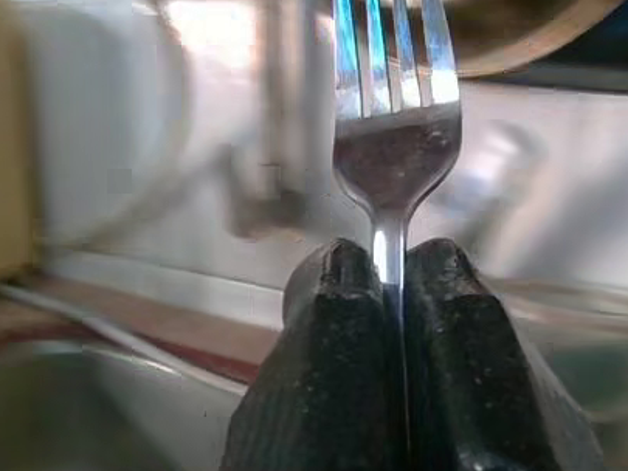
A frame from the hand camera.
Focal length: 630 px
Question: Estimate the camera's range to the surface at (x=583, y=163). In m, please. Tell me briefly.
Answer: It's about 0.398 m away.

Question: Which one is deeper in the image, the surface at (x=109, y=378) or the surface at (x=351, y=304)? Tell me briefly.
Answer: The surface at (x=109, y=378) is farther.

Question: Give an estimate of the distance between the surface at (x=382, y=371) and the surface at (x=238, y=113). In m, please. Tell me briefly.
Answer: Just about 0.464 m.

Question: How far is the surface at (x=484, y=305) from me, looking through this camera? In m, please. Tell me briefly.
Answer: 0.073 m.

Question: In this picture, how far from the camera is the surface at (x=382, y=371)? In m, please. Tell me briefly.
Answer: About 0.066 m.

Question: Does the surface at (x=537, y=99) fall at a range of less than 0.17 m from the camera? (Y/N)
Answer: N

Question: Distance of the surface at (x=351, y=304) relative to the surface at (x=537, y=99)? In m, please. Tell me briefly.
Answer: roughly 0.373 m

